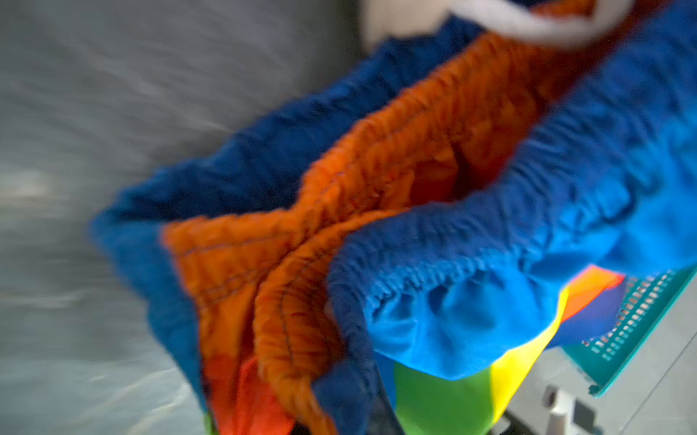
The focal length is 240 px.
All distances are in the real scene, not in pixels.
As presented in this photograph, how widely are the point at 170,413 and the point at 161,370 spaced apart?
0.075 feet

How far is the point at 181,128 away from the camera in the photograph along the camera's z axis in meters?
0.06

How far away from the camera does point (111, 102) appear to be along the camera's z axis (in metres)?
0.05

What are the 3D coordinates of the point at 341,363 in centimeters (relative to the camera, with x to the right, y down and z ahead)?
(-0.2, 3.3, 5.5)

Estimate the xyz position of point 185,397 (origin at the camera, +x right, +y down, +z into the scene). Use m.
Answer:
(-0.062, 0.068, 0.094)

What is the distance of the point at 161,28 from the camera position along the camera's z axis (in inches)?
2.03

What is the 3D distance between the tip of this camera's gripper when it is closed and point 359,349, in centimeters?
4.4

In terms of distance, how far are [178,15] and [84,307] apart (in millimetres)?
73

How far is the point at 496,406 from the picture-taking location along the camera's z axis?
0.10 meters

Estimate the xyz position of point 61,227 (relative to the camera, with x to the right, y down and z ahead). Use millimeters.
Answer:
(-66, 4, 56)

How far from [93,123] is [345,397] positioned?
7.6 cm

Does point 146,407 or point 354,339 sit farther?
point 146,407

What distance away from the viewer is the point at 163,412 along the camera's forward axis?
9.1 cm

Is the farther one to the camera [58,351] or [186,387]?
[186,387]

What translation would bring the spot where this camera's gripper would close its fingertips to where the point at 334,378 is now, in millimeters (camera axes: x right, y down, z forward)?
(-2, -16, -41)

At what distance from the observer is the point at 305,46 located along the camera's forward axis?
0.07 meters

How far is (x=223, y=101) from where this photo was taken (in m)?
0.06

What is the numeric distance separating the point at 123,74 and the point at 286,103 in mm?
35

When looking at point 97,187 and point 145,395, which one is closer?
point 97,187

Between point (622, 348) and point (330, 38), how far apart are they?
0.60 metres

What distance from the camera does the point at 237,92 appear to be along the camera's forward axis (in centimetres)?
6.3

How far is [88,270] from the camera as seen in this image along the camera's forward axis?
0.203 ft
